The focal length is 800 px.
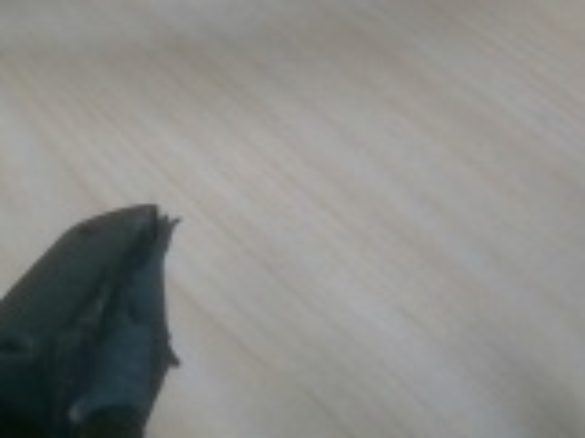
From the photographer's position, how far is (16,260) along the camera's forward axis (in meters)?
0.14

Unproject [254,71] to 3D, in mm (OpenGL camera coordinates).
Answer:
(-8, 30, -160)

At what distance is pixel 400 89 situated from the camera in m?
0.16

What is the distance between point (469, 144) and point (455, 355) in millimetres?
42

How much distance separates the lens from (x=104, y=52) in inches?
6.48

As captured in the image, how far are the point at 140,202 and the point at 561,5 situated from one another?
0.10 metres

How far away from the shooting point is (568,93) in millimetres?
153

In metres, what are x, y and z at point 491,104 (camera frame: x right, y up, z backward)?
(0.039, 0.023, -0.153)

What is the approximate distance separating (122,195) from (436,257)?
5.8cm

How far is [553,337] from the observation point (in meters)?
0.13

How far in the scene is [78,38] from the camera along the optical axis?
16.7cm

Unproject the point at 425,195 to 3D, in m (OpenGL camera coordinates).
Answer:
(0.025, 0.004, -0.145)

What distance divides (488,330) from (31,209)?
85 mm

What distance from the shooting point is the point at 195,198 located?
0.484 ft

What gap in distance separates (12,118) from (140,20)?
3.3 cm

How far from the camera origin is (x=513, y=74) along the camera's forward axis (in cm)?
15.6

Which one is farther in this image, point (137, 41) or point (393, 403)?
point (137, 41)

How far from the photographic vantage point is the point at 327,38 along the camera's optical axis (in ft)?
0.54
